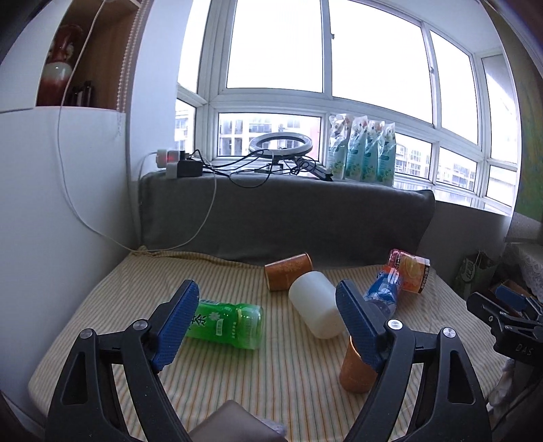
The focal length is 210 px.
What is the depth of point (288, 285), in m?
0.374
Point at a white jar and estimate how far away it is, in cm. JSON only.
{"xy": [312, 293], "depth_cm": 29.4}
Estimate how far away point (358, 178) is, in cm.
64.0
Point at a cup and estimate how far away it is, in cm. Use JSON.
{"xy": [283, 272], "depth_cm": 37.2}
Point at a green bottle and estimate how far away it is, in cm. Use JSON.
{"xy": [216, 321], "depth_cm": 24.7}
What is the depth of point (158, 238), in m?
0.514
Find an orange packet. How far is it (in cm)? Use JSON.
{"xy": [413, 269], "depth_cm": 34.0}
